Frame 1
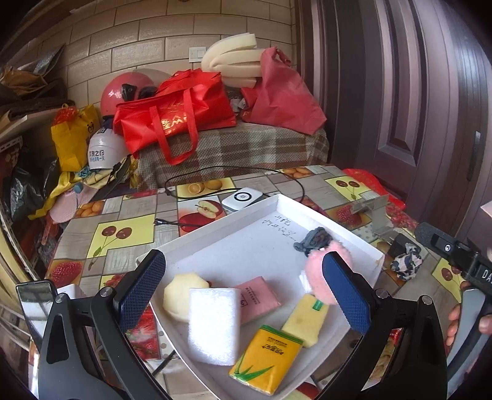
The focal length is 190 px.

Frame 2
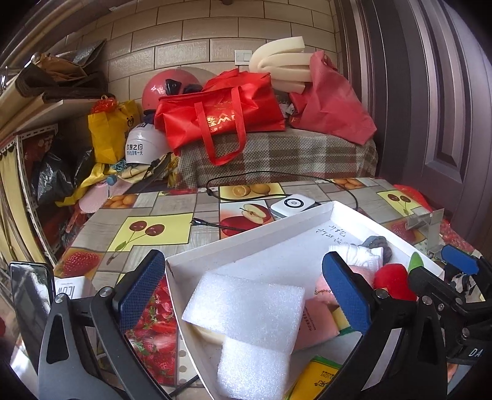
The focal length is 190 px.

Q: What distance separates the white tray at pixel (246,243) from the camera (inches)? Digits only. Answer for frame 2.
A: 9.8
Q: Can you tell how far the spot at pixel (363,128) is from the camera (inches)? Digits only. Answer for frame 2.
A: 20.0
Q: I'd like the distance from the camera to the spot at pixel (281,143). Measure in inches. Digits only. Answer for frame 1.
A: 25.4
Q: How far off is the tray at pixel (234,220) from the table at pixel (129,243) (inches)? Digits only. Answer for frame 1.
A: 8.4
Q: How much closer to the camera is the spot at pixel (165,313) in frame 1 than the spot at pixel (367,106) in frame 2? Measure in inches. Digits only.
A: 16.1
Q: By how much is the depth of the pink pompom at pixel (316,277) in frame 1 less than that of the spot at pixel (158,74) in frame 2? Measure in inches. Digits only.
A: 13.8
